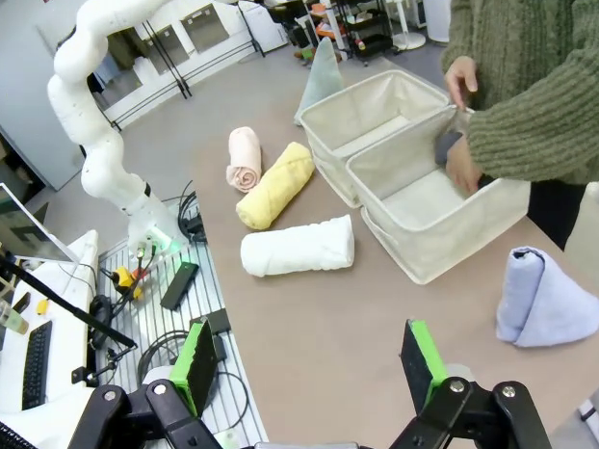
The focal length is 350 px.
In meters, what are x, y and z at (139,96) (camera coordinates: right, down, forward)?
(-1.939, -1.555, 3.733)

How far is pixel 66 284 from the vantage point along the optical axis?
1.048 meters

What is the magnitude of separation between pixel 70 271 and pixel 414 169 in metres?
1.181

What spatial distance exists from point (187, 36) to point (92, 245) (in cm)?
328.7

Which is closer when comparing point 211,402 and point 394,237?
point 394,237

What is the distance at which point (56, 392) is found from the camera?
762 mm

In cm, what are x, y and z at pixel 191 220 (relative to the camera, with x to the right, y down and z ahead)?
(-34.4, -1.5, 107.5)

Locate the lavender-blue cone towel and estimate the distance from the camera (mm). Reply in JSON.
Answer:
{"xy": [546, 303], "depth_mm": 362}

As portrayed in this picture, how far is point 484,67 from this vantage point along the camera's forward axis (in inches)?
23.49

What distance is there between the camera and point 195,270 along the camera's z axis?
3.206 feet

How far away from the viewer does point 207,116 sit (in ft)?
10.692

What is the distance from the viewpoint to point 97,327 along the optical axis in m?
0.666

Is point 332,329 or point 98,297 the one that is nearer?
point 332,329

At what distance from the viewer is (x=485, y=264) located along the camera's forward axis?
0.547 metres

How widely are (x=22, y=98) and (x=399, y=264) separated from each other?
14.100 feet

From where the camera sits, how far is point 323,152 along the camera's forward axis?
713 millimetres

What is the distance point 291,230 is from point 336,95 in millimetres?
354

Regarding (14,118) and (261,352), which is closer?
(261,352)
